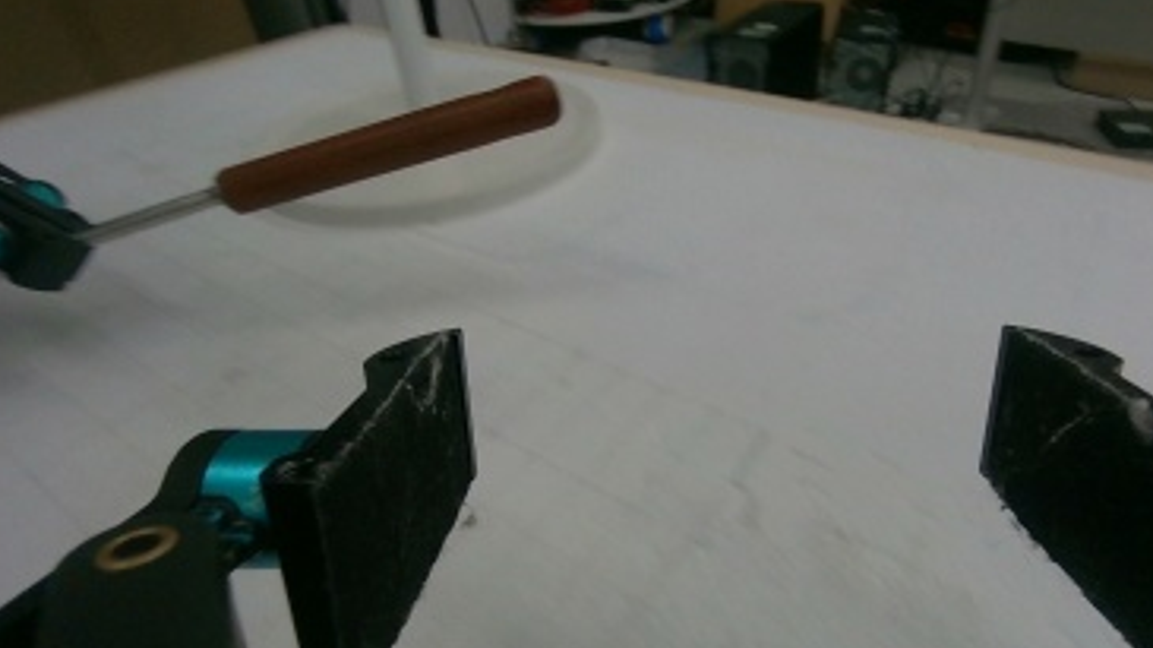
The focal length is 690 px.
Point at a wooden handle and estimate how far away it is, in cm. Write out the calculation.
Position in the image: (472, 121)
Endpoints: (219, 195), (556, 97)
Apparent size = sqrt((556 - 219)^2 + (195 - 97)^2) = 351 px
True size: about 12.4 cm
Distance from the camera = focal length * true size / apparent size = 690 * 12.4 / 351 = 24.4 cm
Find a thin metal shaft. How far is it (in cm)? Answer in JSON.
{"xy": [112, 226], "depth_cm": 25.2}
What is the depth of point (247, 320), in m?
0.285
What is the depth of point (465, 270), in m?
0.309
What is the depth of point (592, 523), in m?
0.198
